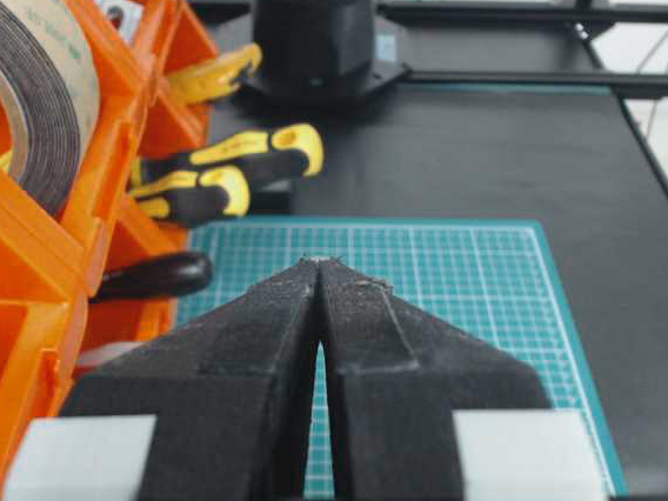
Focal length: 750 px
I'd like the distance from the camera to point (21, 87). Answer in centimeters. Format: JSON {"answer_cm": 21.1}
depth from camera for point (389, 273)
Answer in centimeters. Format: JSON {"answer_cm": 55.4}
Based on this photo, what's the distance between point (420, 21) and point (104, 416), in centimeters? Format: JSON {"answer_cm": 84.8}
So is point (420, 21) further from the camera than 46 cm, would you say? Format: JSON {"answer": true}
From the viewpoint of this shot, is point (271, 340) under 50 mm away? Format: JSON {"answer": false}
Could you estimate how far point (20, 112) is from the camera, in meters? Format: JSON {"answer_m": 0.215}
